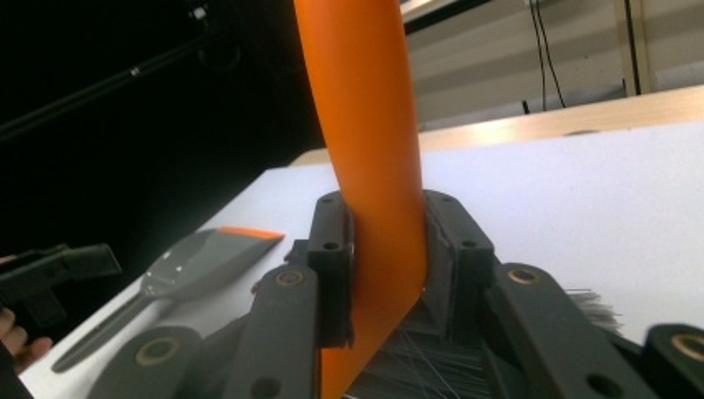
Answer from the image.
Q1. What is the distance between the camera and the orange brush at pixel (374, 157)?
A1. Around 3.1 in

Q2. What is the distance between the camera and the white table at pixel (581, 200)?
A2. Around 10.5 in

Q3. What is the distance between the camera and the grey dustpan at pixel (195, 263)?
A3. Around 20.1 in

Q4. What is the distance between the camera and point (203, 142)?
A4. Around 42.0 in

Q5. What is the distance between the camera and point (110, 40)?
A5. Around 37.5 in

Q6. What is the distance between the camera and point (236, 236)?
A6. Around 20.1 in

